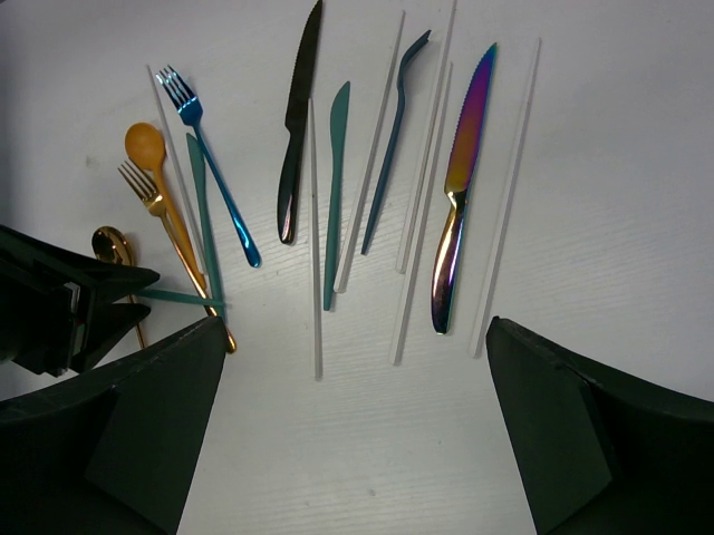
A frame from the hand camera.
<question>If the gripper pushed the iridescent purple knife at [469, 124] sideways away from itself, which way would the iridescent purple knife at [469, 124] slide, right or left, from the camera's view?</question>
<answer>Right</answer>
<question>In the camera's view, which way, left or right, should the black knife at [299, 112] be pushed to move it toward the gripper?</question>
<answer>Right</answer>
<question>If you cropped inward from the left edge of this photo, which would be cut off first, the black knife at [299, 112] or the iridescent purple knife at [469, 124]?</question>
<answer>The black knife</answer>
